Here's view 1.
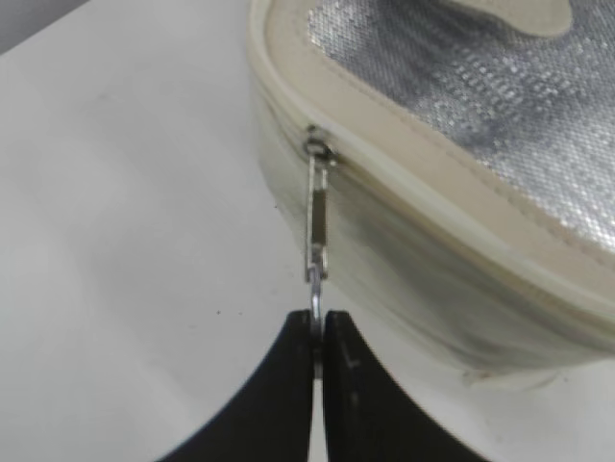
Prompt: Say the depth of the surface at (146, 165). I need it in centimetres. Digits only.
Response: 28.7

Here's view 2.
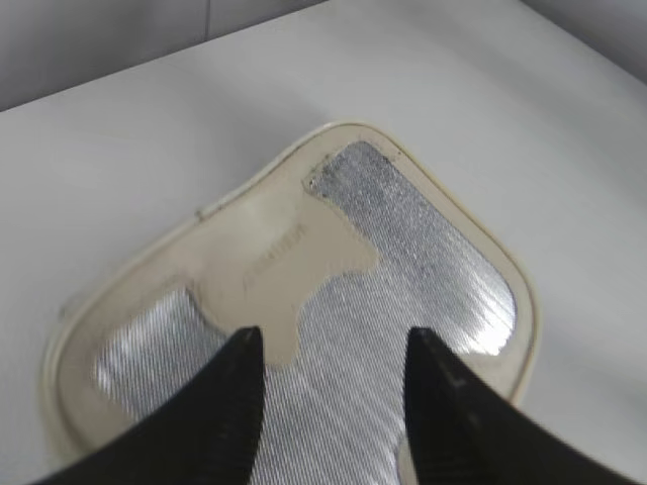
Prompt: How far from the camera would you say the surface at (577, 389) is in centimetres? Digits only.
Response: 37.1

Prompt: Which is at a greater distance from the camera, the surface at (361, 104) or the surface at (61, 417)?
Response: surface at (361, 104)

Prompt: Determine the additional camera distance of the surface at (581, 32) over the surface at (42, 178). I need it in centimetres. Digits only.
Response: 29.1

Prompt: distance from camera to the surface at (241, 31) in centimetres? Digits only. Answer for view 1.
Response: 32.8

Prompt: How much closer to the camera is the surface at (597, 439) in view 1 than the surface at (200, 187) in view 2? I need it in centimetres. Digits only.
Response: 19.9

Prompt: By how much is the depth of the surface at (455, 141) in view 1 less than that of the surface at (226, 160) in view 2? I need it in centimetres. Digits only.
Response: 31.3

